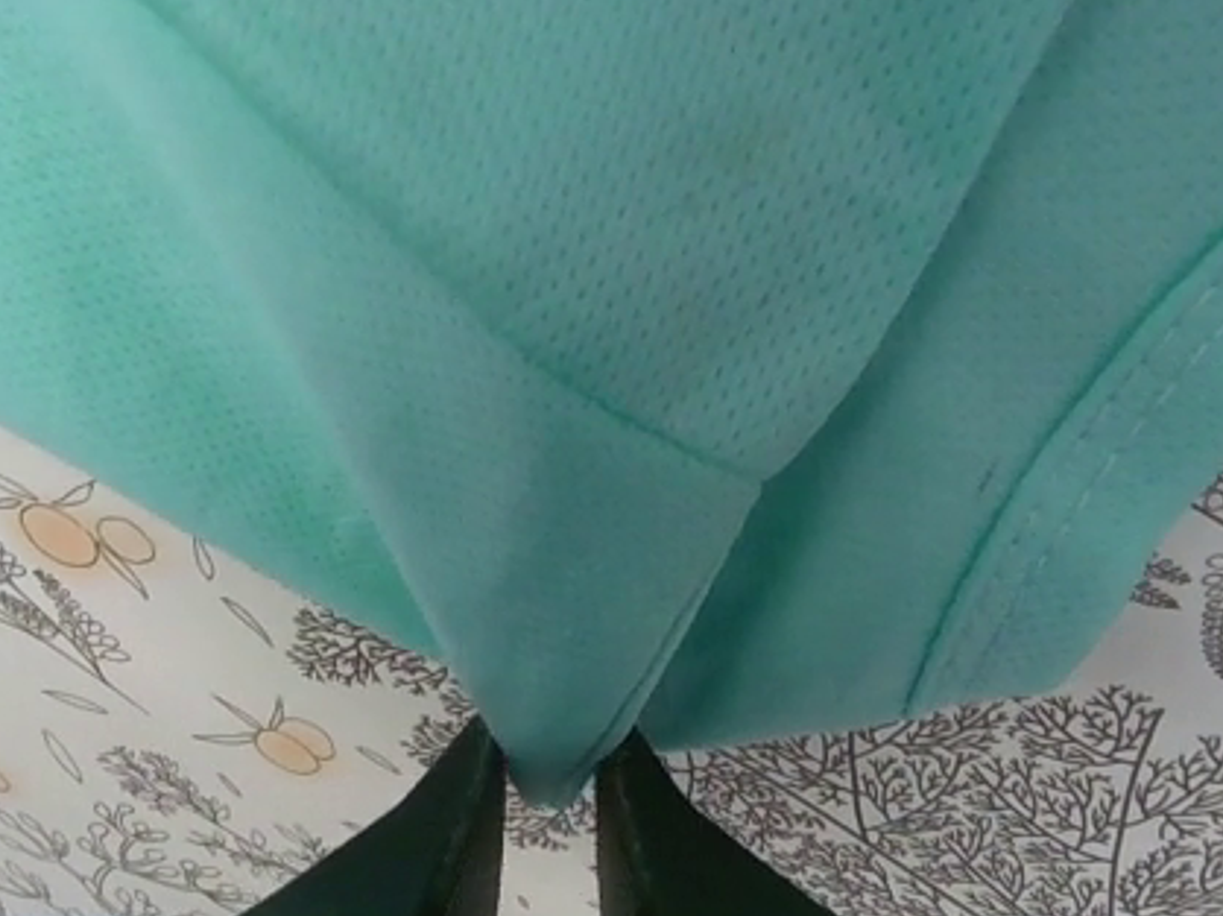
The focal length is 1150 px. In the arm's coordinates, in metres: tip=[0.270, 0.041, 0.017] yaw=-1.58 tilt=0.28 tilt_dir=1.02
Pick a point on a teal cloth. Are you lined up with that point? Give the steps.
Teal cloth: at (721, 302)
Spot straight below the gripper: (561, 695)
Gap right in the picture ≈ 0.017 m
Gap up in the picture ≈ 0.068 m
Picture right, in the arm's axes = (cos(yaw), sin(yaw)) = (cos(-1.58), sin(-1.58)) = (-0.009, -1.000)
Picture up, in the arm's axes = (-sin(yaw), cos(yaw)) = (1.000, -0.009)
Move = gap right × picture right + gap up × picture up = 0.017 × (-0.009, -1.000) + 0.068 × (1.000, -0.009) = (0.068, -0.018) m
Goal = tip + move = (0.270, 0.041) + (0.068, -0.018) = (0.338, 0.023) m
Length of the move = √(0.068² + (-0.018)²) = 0.070 m
Lined up (within 0.02 m)? 0.070 ≥ 0.02, so no
